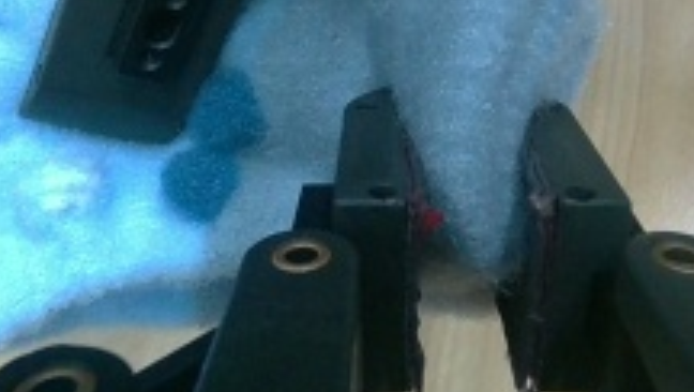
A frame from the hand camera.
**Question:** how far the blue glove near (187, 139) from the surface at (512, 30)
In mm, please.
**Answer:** 50 mm

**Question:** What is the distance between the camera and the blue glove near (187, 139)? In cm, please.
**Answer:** 10.5 cm

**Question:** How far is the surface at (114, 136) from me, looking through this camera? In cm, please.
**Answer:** 11.6 cm

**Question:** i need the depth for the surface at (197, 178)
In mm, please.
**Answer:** 105 mm

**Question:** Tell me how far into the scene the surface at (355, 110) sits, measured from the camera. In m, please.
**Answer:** 0.095 m

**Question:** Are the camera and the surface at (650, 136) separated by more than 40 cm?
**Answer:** no

